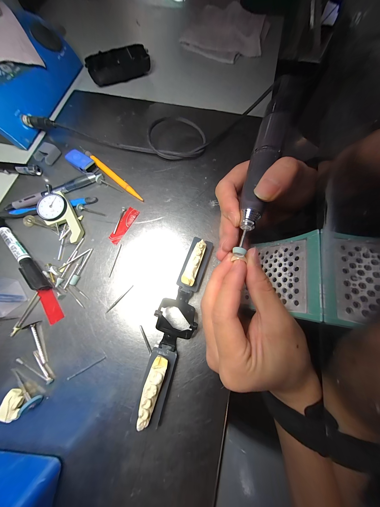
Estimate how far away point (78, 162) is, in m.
0.23
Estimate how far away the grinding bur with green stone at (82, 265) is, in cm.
20.0
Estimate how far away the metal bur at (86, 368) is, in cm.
17.0
